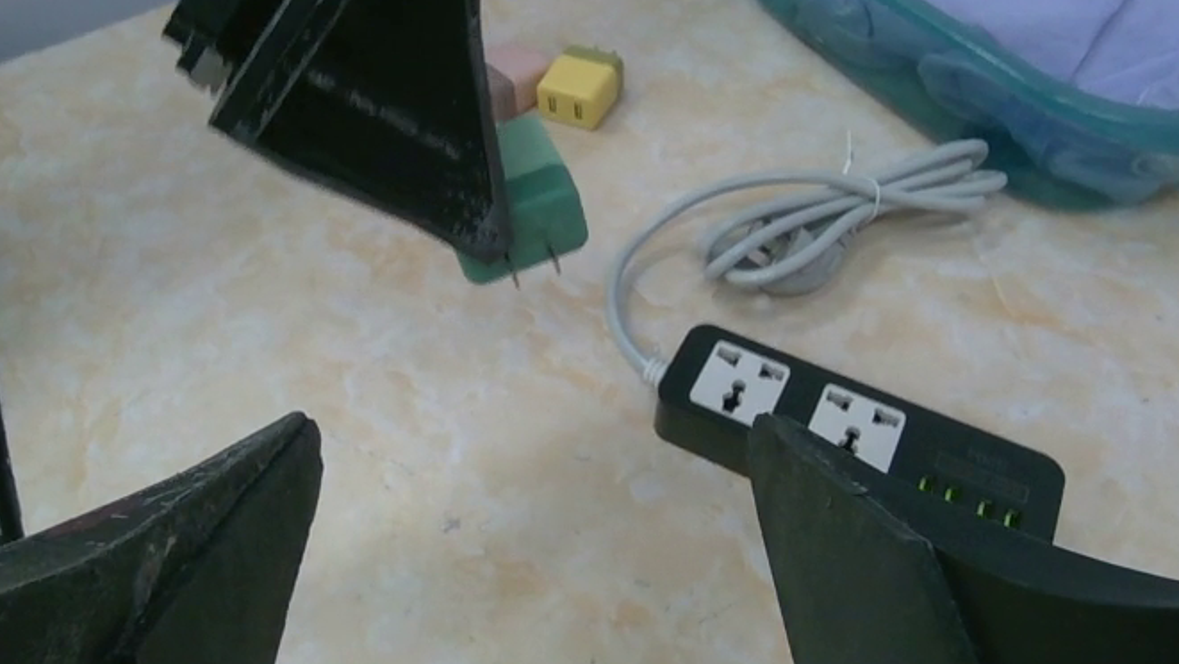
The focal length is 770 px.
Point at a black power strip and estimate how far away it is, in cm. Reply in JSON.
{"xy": [730, 381], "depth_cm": 33.0}
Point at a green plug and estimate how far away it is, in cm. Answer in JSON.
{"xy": [541, 190], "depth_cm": 22.8}
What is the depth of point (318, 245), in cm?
43.8
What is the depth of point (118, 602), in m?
0.08
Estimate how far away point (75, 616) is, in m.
0.07
